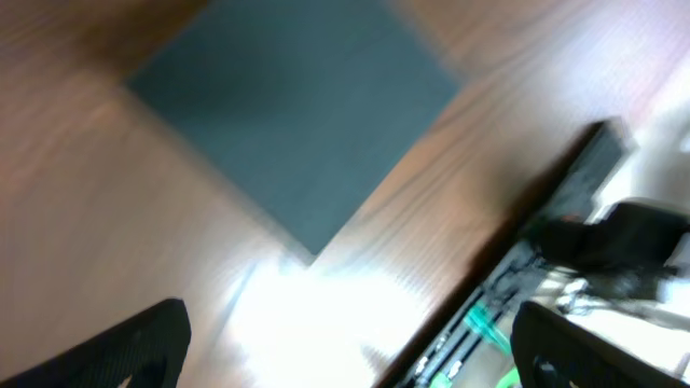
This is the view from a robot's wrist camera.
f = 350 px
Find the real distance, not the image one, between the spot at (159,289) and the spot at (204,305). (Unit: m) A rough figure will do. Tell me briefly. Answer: I get 0.04 m.
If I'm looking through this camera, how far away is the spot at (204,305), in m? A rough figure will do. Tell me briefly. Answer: Somewhere near 0.33 m.
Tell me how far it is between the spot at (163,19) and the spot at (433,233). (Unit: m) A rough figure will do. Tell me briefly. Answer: It comes to 0.35 m.
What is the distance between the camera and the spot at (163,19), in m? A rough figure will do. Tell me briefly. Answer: It's about 0.31 m away.
